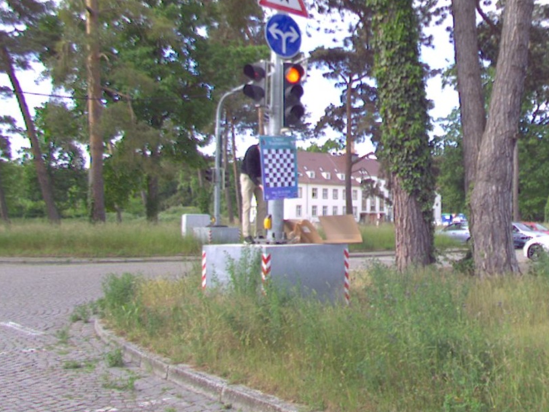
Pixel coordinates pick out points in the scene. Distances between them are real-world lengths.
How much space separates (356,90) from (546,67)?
29.2m

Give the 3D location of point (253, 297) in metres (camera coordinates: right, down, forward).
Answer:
(-0.19, 0.95, 7.42)

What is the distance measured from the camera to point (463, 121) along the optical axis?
11.7 meters

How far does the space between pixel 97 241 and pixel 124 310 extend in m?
20.3

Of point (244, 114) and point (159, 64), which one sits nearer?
point (159, 64)

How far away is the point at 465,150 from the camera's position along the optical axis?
1168 cm

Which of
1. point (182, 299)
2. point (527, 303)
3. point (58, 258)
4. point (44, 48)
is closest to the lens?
point (527, 303)

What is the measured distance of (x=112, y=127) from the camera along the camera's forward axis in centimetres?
2975

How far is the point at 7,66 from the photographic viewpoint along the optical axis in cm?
3568

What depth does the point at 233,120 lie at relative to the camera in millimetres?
81389

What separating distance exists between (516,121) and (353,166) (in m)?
31.5

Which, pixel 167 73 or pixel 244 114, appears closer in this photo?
pixel 167 73

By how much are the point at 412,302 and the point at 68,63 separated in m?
24.6

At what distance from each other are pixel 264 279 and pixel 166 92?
3053 cm

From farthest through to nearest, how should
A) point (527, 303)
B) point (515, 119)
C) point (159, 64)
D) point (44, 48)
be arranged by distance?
point (159, 64)
point (44, 48)
point (515, 119)
point (527, 303)

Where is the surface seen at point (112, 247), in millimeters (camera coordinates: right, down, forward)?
(-6137, 1585, 28235)

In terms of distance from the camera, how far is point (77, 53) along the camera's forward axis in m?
29.9

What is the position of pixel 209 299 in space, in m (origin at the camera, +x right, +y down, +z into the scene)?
(-0.76, 1.13, 8.80)

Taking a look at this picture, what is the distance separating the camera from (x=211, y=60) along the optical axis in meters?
40.0

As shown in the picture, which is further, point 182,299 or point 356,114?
point 356,114

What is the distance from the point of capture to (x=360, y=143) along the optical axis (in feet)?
128

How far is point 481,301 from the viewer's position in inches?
337

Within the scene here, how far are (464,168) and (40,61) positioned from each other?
28.3m
